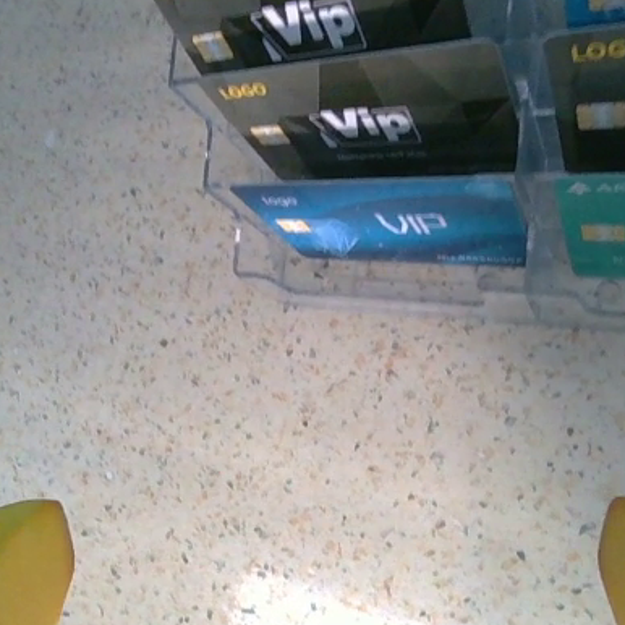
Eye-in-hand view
**Question:** How far to the left or right of where the gripper is pointing is the credit cards at pixel (363, 128)? I need it in centimeters. A rough figure will do. Use a full sentence.
**Answer:** The off-center distance of the credit cards at pixel (363, 128) from the gripper centerline is 1 centimetre right.

**Question:** find the forward offset of the credit cards at pixel (363, 128) from the fingertips along the approach axis
I need it in centimeters. A rough figure will do. Use a full sentence.
**Answer:** Ignoring sideways offset, the credit cards at pixel (363, 128) are ahead of the fingertips along the approach axis by 12 centimetres.

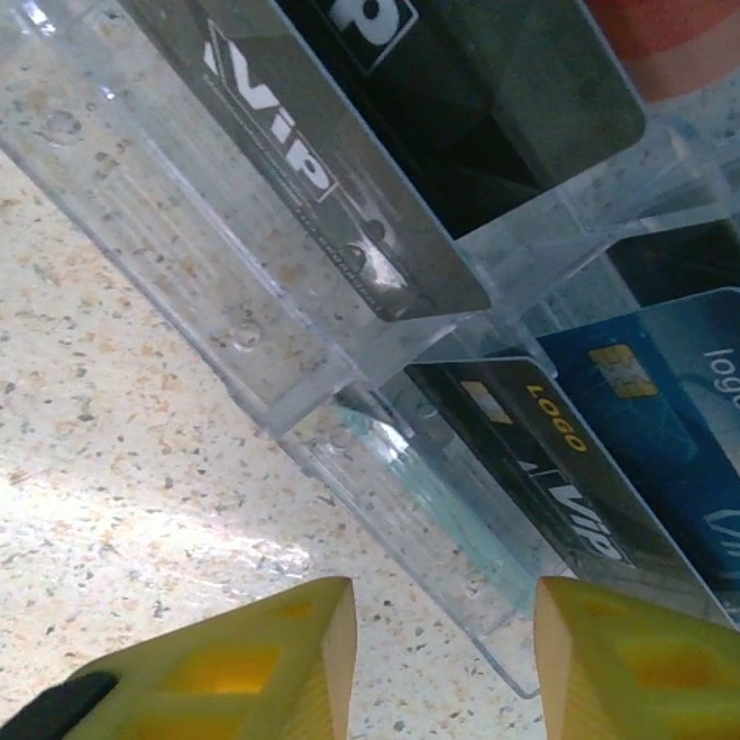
**Question:** How far to the left or right of where the gripper is pointing is the blue card at pixel (731, 453)? I need it in centimeters. A rough figure will do. Use a full sentence.
**Answer:** The off-center distance of the blue card at pixel (731, 453) from the gripper centerline is 5 centimetres right.

